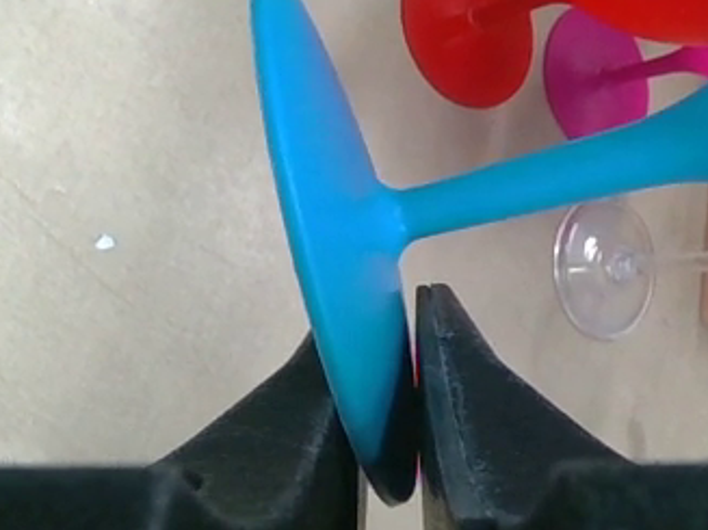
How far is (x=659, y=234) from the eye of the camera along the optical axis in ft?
1.538

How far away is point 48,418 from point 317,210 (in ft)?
0.711

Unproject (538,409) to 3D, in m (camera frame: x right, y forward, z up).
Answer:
(0.018, 0.093, -0.014)

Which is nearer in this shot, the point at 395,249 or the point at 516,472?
the point at 516,472

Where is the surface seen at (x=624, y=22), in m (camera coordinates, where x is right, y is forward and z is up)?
(0.093, 0.314, 0.083)

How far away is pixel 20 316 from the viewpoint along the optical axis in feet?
0.950

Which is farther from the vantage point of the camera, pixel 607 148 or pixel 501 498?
pixel 607 148

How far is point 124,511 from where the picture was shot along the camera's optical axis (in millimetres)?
37

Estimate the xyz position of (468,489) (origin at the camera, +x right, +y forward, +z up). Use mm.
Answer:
(9, 72, -17)

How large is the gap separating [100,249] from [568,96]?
23.1 cm

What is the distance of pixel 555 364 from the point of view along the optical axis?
422mm

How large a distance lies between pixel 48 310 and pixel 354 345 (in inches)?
8.43

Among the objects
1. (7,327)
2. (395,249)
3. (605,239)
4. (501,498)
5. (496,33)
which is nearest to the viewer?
(501,498)

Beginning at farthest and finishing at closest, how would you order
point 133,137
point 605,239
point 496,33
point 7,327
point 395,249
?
1. point 605,239
2. point 496,33
3. point 133,137
4. point 7,327
5. point 395,249

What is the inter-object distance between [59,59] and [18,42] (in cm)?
1.3

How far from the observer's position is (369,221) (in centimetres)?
11.7

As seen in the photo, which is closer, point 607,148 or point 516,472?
point 516,472

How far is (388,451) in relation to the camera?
0.103 meters

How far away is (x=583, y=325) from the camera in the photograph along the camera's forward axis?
43.3cm

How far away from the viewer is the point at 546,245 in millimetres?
422

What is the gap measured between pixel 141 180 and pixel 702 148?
22.2 cm

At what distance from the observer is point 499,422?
90 mm

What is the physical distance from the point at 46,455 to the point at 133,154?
0.098m
